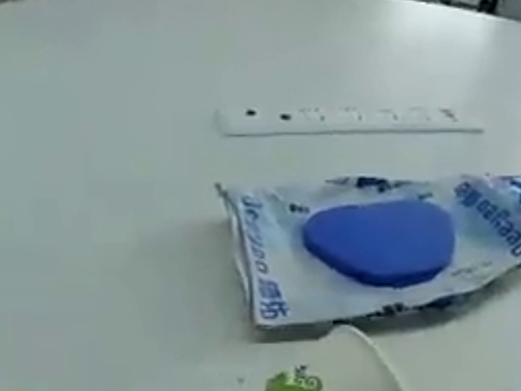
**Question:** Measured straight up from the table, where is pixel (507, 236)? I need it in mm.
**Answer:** 23 millimetres

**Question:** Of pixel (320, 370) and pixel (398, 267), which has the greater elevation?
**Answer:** Pixel (320, 370)

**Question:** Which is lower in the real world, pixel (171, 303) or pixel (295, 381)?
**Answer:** Pixel (171, 303)

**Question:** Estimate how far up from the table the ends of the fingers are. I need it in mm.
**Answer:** 86 millimetres

